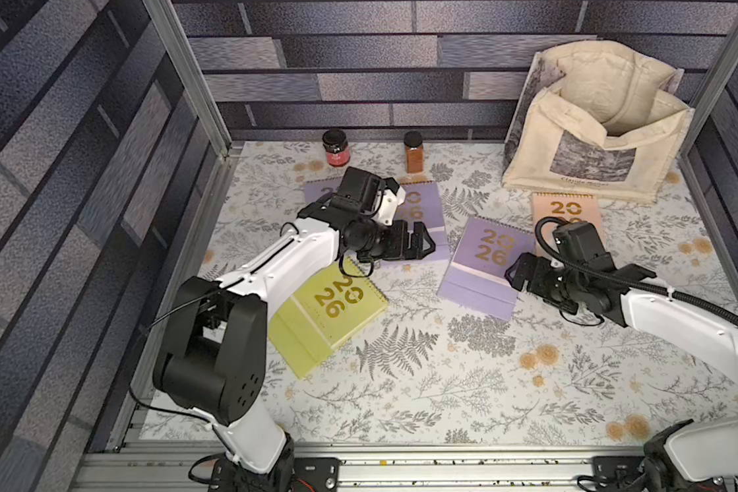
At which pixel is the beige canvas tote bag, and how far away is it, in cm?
(608, 119), 112.2 cm
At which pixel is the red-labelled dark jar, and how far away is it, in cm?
(336, 148), 113.0 cm
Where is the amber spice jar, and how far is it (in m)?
(413, 139), 1.107 m
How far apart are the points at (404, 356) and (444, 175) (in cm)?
45.4
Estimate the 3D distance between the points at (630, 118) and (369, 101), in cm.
61.9
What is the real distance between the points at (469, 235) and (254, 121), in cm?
62.9
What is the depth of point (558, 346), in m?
0.901
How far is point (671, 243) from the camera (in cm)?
104.9
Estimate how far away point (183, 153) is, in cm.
109.0
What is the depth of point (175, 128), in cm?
105.1
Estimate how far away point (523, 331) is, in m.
0.921
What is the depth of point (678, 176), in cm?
117.5
